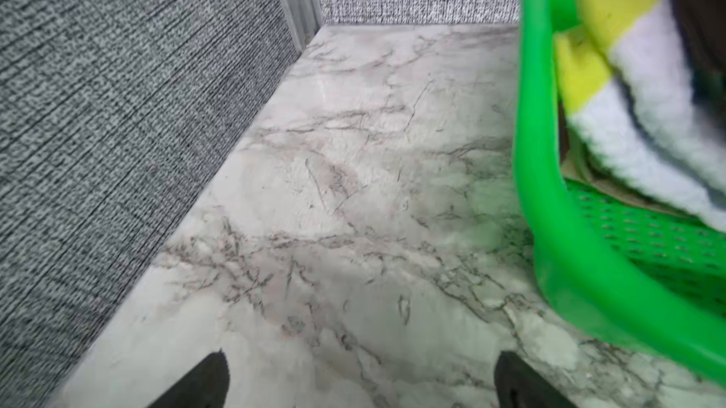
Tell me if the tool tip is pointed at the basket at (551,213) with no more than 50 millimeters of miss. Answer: no
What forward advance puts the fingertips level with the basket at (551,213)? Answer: about 18 millimeters
